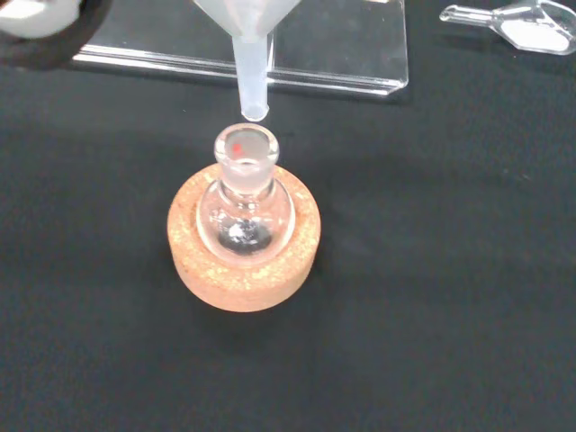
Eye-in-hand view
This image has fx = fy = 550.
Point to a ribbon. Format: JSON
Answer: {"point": null}
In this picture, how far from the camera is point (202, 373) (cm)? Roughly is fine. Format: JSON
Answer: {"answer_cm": 27}
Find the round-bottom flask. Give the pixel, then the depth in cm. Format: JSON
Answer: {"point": [247, 200], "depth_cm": 25}
